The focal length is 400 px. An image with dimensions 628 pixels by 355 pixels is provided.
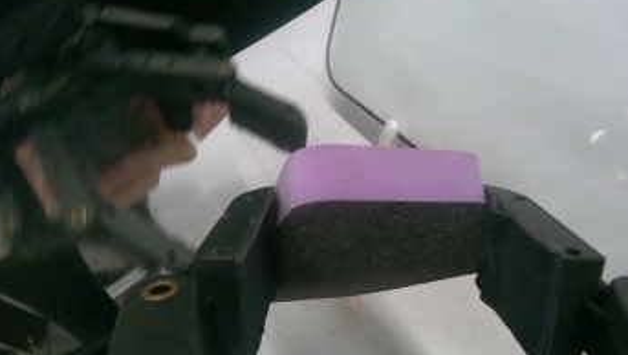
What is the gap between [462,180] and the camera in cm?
9.1

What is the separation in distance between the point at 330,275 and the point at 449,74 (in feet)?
0.542

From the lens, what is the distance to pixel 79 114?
17.6 cm

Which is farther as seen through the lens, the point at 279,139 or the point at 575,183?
the point at 279,139

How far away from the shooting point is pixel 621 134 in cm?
13.9

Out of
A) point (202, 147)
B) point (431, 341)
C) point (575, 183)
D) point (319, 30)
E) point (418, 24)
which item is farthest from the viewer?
point (319, 30)

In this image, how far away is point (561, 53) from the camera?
0.160 m

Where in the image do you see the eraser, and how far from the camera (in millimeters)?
(379, 218), 85 millimeters

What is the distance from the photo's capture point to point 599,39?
5.76 inches

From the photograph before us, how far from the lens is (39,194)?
0.156 meters

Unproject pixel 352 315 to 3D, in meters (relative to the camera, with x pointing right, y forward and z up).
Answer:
(0.022, 0.217, -0.077)

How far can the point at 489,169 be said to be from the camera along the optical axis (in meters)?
0.192

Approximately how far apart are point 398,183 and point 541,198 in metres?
0.115

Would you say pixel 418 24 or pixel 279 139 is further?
pixel 418 24

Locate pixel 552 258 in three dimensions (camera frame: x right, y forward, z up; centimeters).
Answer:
(4.3, 6.8, -1.5)

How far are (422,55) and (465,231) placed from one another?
0.173 meters

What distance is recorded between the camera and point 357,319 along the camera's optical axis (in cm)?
21.4

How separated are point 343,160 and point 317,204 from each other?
1.2 centimetres
